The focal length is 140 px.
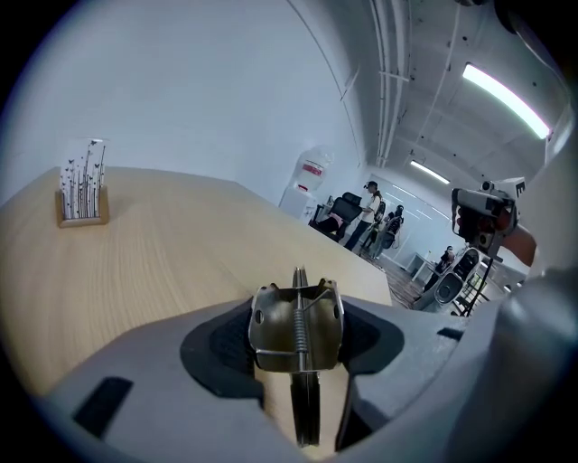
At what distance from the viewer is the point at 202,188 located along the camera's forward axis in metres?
0.49

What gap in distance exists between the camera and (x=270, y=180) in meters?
1.16

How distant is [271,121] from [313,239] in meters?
0.90

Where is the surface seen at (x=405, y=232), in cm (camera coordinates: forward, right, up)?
(364.6, 373.6, -10.6)

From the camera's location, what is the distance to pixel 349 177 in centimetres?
310.3

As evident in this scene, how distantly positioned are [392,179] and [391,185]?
0.745 feet

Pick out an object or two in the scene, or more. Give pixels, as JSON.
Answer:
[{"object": "dull metal spring clip", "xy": [298, 330]}]

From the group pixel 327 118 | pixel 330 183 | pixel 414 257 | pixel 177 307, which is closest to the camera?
pixel 177 307

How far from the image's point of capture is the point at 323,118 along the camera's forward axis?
1.21 metres

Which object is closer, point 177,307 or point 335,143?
point 177,307

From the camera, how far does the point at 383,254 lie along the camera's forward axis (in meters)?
4.08

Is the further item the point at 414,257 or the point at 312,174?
the point at 414,257

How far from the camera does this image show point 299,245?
387 millimetres

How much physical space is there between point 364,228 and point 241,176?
2.86 m

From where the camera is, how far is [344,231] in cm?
213.7

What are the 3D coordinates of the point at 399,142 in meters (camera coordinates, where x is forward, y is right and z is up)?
(2.856, 3.094, 2.475)

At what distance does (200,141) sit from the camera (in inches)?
22.13

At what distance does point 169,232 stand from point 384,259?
5.07m
